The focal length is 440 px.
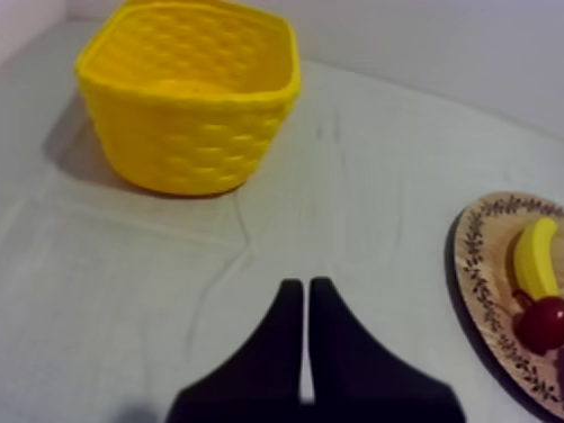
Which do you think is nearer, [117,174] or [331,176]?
[117,174]

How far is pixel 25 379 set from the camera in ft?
0.801

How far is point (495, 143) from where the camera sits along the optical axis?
62.1 centimetres

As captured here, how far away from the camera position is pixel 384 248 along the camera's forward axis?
40.7 cm

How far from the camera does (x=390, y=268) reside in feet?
1.275

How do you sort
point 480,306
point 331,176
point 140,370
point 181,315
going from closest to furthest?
point 140,370 < point 181,315 < point 480,306 < point 331,176

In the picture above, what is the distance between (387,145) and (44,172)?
41.0 centimetres

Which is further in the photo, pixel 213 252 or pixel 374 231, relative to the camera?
pixel 374 231

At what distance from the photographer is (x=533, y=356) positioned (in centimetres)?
32.9

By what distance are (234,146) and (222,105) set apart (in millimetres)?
50

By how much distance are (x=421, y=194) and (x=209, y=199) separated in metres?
0.239

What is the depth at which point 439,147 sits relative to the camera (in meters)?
0.569

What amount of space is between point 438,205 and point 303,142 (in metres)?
0.175

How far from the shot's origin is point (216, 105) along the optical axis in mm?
317

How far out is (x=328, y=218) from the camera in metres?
0.423

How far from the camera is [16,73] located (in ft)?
1.701

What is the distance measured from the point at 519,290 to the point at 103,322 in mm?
382

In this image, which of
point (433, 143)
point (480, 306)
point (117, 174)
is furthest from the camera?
point (433, 143)

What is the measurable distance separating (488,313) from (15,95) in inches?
23.57

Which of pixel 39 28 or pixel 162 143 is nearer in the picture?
pixel 162 143

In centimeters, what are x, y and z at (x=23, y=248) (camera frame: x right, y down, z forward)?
(-22.2, 3.1, 32.4)

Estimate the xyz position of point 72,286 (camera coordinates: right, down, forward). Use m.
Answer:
(-0.165, 0.058, 0.310)

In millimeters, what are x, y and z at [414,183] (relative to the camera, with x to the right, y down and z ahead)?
(156, -33, 496)
